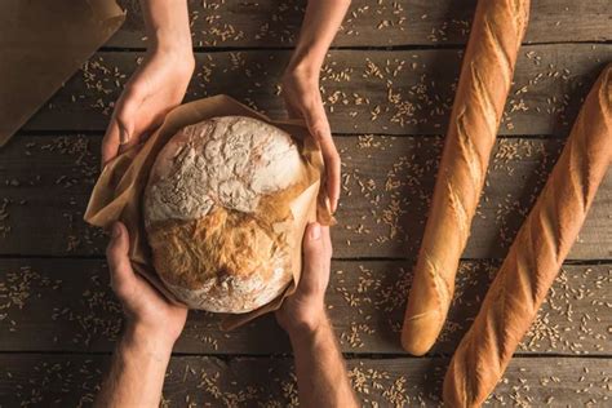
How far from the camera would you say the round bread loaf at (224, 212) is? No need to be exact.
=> That's 4 feet.
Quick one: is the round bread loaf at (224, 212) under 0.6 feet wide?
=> no
